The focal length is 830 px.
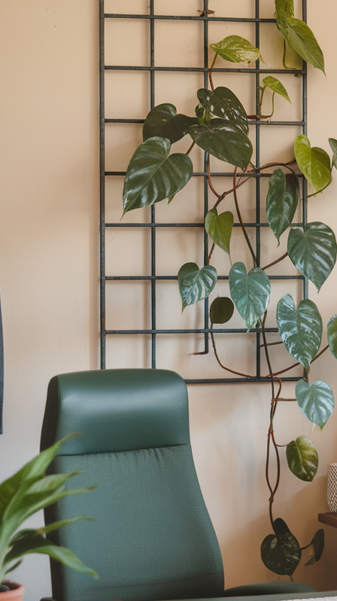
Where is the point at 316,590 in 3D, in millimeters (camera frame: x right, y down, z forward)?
(523, 1024, 2866)

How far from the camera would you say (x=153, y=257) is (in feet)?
9.27

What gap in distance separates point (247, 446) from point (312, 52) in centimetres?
136

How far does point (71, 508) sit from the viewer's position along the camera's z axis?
80.1 inches

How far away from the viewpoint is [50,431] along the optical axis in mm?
2112

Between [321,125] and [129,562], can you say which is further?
[321,125]

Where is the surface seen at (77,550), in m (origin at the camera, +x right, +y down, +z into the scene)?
(-0.23, 0.62, 2.04)

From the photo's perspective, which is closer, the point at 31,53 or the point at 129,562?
the point at 129,562

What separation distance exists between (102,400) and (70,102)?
3.72ft

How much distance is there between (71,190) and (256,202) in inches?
25.4

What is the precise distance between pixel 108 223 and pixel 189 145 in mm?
385

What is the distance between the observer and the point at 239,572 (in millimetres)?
2831

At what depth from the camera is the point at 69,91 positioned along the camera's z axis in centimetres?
281

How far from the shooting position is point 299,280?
2.94 m

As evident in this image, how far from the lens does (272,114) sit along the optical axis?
2922 millimetres

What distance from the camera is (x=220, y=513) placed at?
283 cm

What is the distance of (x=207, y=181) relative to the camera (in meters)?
2.87

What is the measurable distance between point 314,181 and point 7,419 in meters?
1.28

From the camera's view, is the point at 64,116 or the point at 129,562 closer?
the point at 129,562

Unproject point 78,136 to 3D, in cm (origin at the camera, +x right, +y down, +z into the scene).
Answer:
(-30, -55, 281)

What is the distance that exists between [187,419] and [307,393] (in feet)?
1.76
